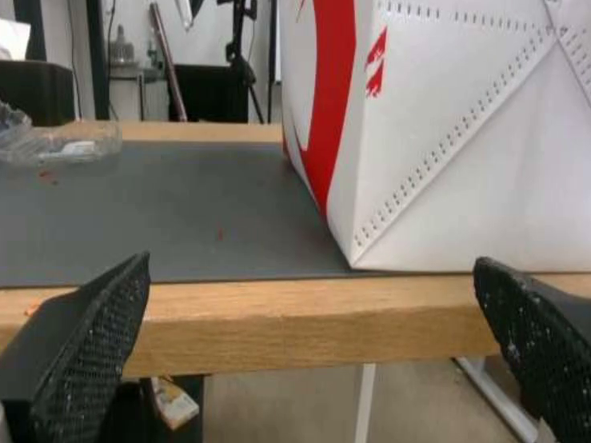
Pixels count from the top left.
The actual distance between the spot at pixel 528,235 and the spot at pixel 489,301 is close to 11.0 cm.
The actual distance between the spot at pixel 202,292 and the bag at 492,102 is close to 15.4 cm.
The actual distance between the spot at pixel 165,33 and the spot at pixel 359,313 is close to 278.5 cm.
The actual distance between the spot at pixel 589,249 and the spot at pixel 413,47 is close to 12.7 cm.
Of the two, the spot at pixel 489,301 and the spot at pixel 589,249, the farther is the spot at pixel 589,249.
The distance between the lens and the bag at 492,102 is 19.2 cm.
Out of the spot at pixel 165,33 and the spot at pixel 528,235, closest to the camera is the spot at pixel 528,235.
